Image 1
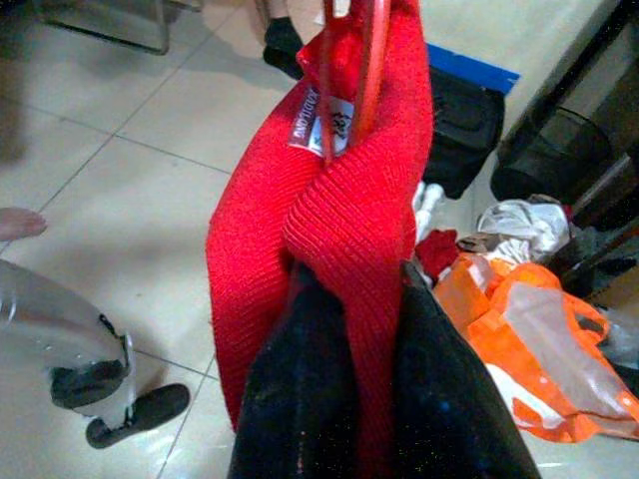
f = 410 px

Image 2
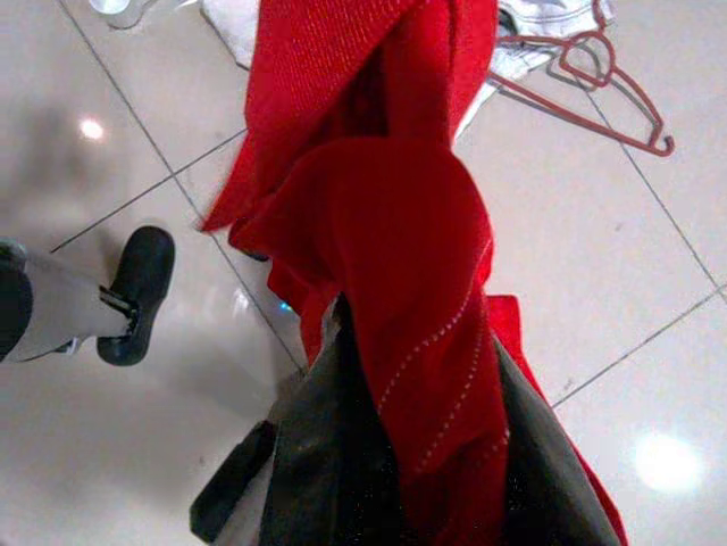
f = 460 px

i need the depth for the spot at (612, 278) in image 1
The camera is 843 mm from the spot at (612, 278) in image 1.
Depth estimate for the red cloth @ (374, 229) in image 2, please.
Estimated at 62 mm.
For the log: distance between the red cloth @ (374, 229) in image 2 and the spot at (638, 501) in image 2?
Approximately 803 mm.
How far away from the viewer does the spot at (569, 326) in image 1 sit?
732 mm.
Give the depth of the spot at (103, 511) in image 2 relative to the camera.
The depth is 618 mm.
